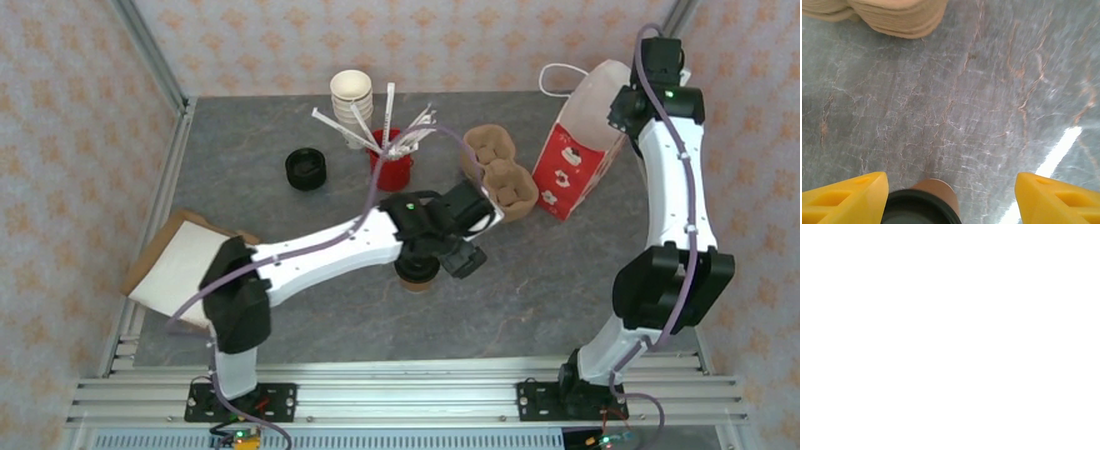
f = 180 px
How far does pixel column 905, row 173 lie from the point of view of this shot?
A. 377 millimetres B. 244 millimetres
Answer: B. 244 millimetres
Tell me which of the takeout coffee at pixel column 920, row 206 and pixel column 838, row 75 sits nearer to the lens.
A. the takeout coffee at pixel column 920, row 206 B. pixel column 838, row 75
Answer: A. the takeout coffee at pixel column 920, row 206
Estimate the true distance between pixel column 856, row 81 and the takeout coffee at pixel column 920, row 206.
A. 309 millimetres B. 203 millimetres
Answer: B. 203 millimetres
Tell me how far into the scene pixel column 1008, row 122 sits, measured from the camera.
A. 232 millimetres B. 149 millimetres
Answer: A. 232 millimetres
How much distance separates the camera from pixel column 814, row 152?
A. 265 millimetres B. 550 millimetres
Answer: A. 265 millimetres
the camera and pixel column 1044, row 33 less than 100 millimetres apart?
A. No B. Yes
Answer: A. No
For this image, determine the depth of pixel column 856, row 81.
A. 264 millimetres B. 430 millimetres
Answer: A. 264 millimetres
depth of pixel column 893, row 52
A. 122 millimetres B. 260 millimetres
Answer: B. 260 millimetres
